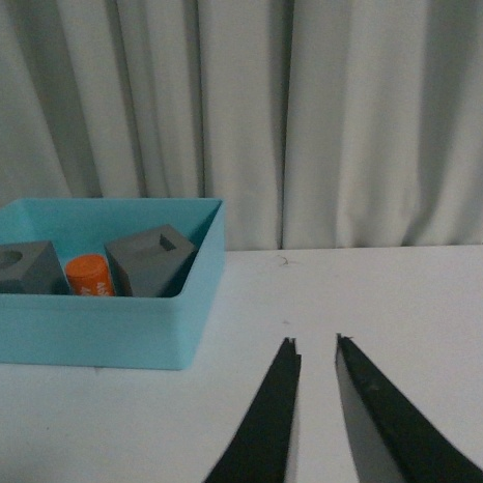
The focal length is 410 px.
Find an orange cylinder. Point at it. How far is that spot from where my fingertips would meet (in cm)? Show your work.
Where the fingertips would meet: pixel (298, 346), depth ≈ 10.0 cm
Orange cylinder: pixel (86, 272), depth ≈ 45.6 cm
Ahead = object depth - fingertip depth = 45.6 - 10.0 = 35.6 cm
Right of the fingertips ≈ -20.6 cm
Down from the fingertips ≈ -0.2 cm
Distance = √(ahead² + right² + down²) = √(35.6² + (-20.6)² + (-0.2)²) = 41.1 cm
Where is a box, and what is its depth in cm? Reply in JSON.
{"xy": [176, 321], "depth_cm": 39.2}
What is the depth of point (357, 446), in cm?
8.4
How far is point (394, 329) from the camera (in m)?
0.486
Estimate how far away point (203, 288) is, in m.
0.471
